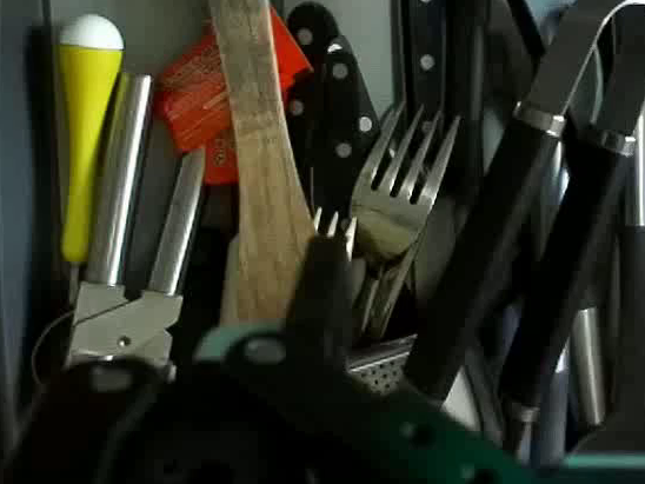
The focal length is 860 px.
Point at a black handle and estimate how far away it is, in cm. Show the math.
Location: (578, 243)
Endpoints: (527, 409), (602, 147)
Size in pixels = √((602 - 527)² + (409 - 147)²) = 273 px
True size ≈ 13.2 cm
Distance = focal length · true size / size in pixels = 860 · 13.2 / 273 = 41.6 cm
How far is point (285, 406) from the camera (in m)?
0.10
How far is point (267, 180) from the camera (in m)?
0.40
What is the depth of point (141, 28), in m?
0.43
